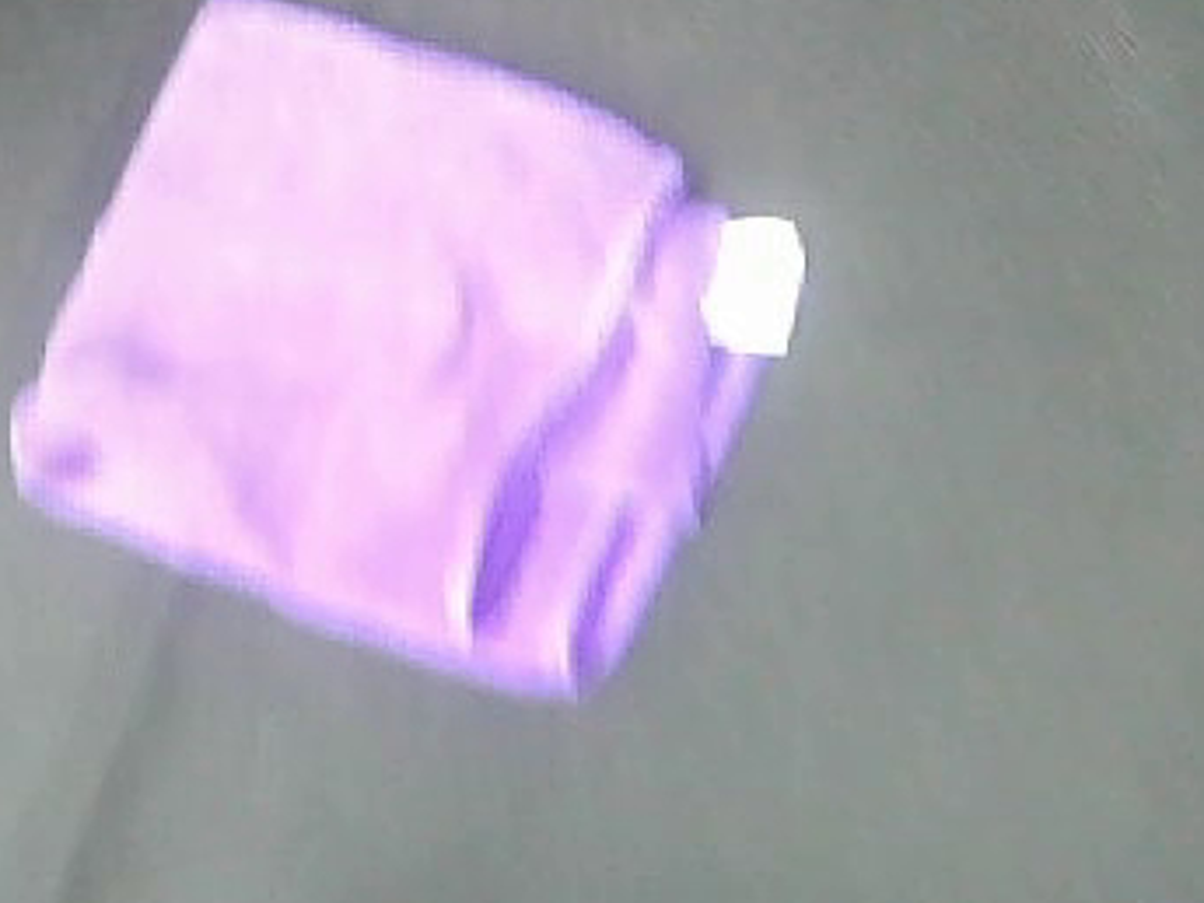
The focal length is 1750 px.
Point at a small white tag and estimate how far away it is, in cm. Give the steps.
Position in the image: (754, 292)
Endpoints: (739, 350), (768, 217)
Size in pixels = √((768 - 739)² + (350 - 217)²) = 136 px
Real size ≈ 3.4 cm
Depth = focal length × real size / size in pixels = 1750 × 3.4 / 136 = 43.8 cm
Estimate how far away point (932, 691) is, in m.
0.412
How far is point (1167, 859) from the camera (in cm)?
39.5
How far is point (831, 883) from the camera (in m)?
0.412
